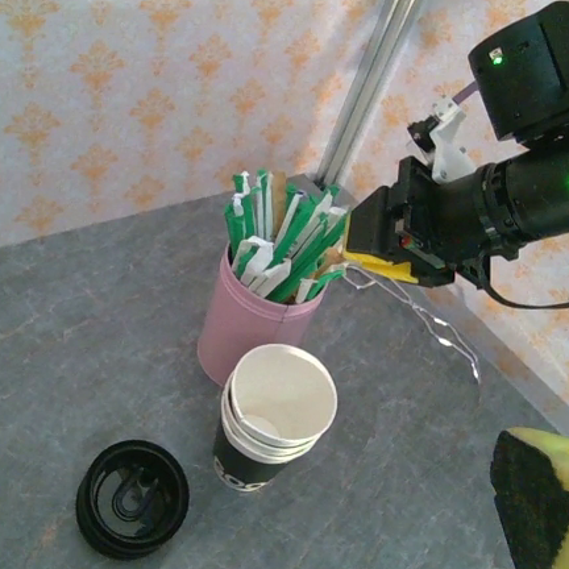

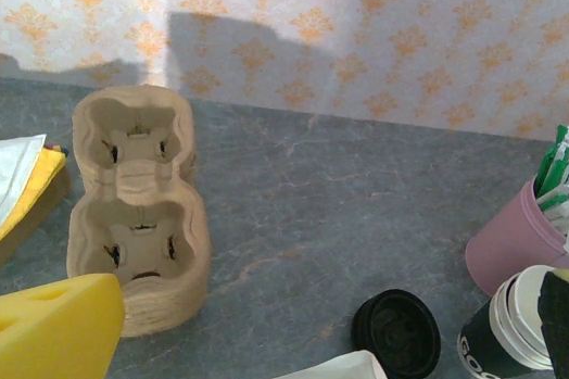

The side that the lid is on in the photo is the right.
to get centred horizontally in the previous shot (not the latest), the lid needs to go right.
